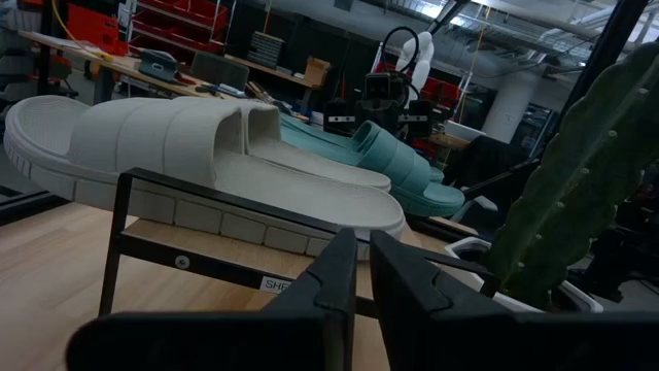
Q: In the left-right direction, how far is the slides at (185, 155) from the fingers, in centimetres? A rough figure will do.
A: Should be 9 centimetres to the left.
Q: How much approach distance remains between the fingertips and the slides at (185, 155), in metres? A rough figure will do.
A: 0.07 metres or so.
